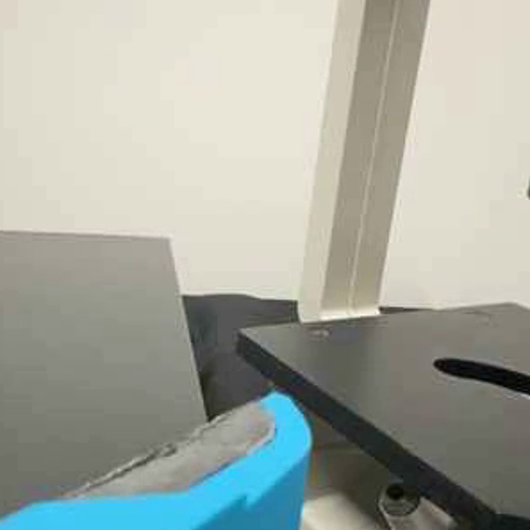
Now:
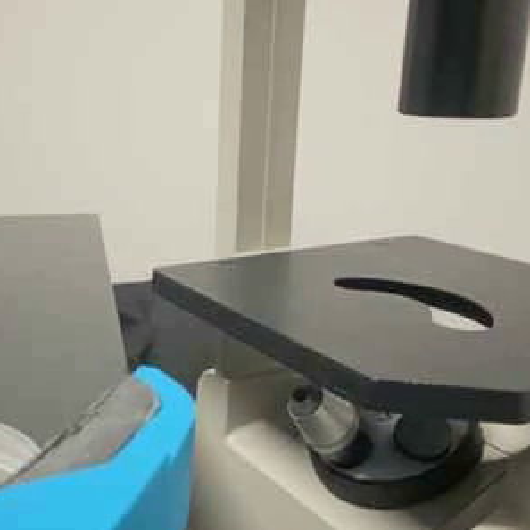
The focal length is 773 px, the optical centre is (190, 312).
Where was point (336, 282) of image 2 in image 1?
[437, 365]
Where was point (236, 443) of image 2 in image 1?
[311, 515]
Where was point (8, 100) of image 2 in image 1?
[83, 108]
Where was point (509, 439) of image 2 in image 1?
out of view
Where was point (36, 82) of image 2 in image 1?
[113, 92]
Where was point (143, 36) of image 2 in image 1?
[225, 52]
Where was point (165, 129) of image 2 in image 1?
[238, 147]
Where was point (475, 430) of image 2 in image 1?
out of view
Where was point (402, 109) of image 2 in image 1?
out of view
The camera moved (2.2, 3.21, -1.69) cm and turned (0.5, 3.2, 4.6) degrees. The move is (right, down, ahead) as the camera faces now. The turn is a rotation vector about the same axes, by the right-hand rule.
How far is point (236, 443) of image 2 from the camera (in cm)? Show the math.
In image 1: (311, 515)
Lens distortion: small
With the camera's turn undone = (311, 515) rotated by (-0.5, -3.2, -4.6) degrees = (283, 512)
Shift in y = 512 − 443 = 69 px
Pixels from centre = 512 − 312 = 200 px
Depth = (focal length × move down − pixels from centre × move ahead) / shift = (773 × 3.21 − 200 × (-1.69)) / 69 = (2481.33 − (-338)) / 69 = 2819.33 / 69 = 40.9 cm
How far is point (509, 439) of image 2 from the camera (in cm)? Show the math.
In image 1: out of view, so can't triangulate
Estimated depth ≈ 34.5 cm
